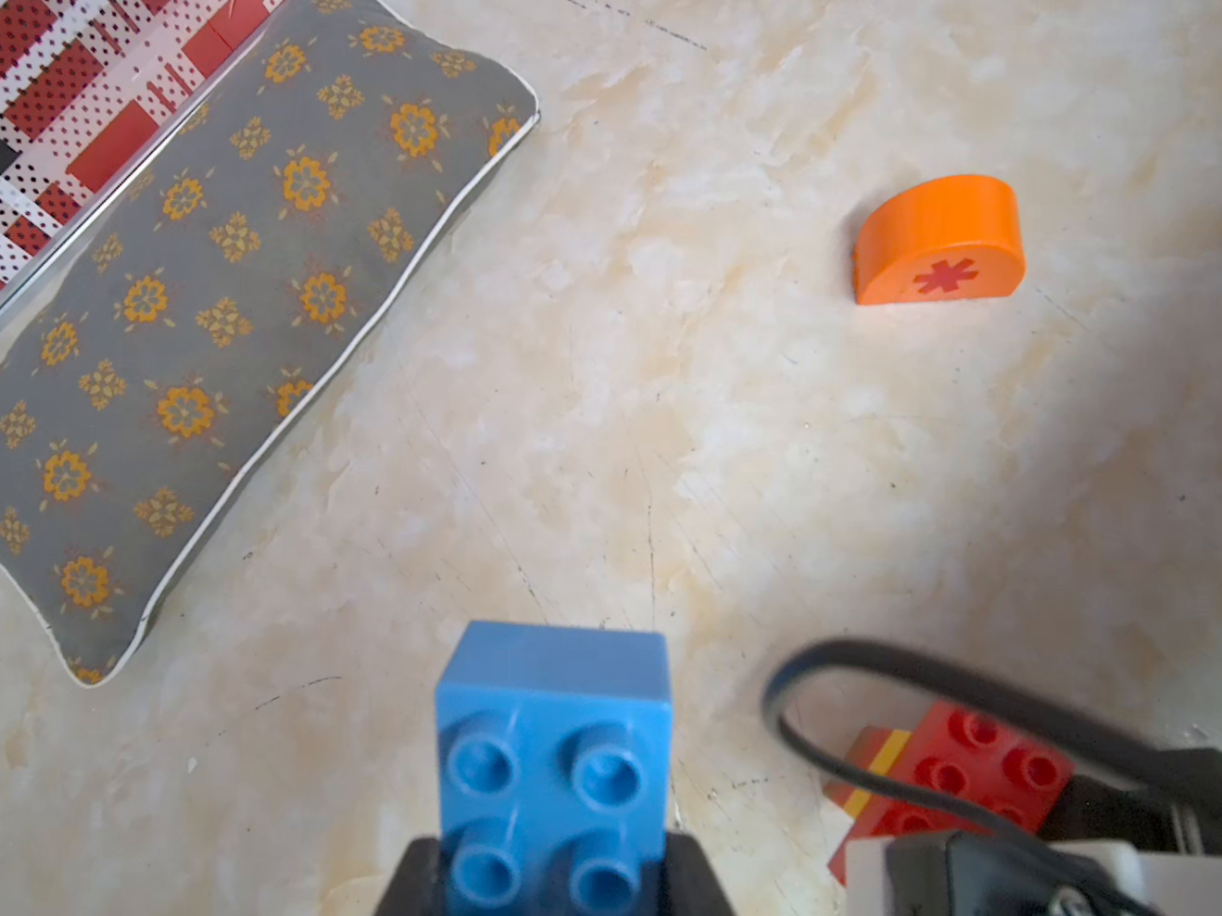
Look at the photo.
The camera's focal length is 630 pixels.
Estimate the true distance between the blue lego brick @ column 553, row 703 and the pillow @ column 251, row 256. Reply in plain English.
The 3D distance between the blue lego brick @ column 553, row 703 and the pillow @ column 251, row 256 comes to 31.0 cm.

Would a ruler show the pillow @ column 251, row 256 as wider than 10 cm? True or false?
true

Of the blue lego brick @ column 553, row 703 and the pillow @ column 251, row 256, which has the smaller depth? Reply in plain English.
The nearer to the camera, of the blue lego brick @ column 553, row 703 and the pillow @ column 251, row 256, is the blue lego brick.

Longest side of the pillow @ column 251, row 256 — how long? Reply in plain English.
The maximum extent of the pillow @ column 251, row 256 is roughly 33.6 cm.

